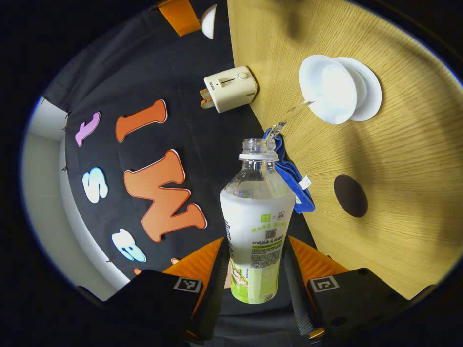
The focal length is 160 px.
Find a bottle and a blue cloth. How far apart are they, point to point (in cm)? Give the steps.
Bottle: pixel (257, 196), depth ≈ 8.8 cm
Blue cloth: pixel (285, 167), depth ≈ 47.5 cm
Gap in the image plane ≈ 10.5 cm
Depth gap = 47.5 - 8.8 = 38.7 cm
Total distance = √(gap in the image plane² + depth gap²) = √(10.5² + 38.7²) = 40.1 cm
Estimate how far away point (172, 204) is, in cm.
54.6
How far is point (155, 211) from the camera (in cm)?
54.1
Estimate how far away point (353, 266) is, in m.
0.302
